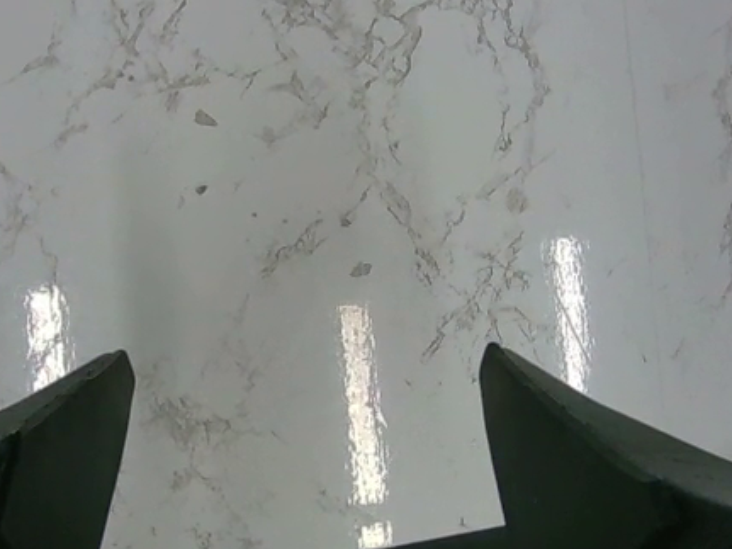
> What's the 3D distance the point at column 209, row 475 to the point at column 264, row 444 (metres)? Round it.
I'd say 0.03 m.
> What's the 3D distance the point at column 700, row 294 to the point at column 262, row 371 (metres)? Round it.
I'd say 0.25 m.
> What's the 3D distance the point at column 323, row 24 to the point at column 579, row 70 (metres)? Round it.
I'd say 0.14 m.
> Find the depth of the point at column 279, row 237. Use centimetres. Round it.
32 cm, roughly.
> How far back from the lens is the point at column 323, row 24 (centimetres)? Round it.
It's 33 cm away.
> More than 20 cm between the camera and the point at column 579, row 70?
Yes.
